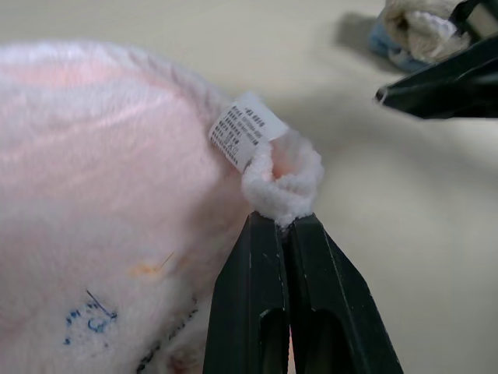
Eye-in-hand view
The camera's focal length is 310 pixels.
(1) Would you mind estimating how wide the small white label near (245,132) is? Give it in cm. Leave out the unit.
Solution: 2.3
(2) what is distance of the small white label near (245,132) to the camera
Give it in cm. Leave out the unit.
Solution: 10.8
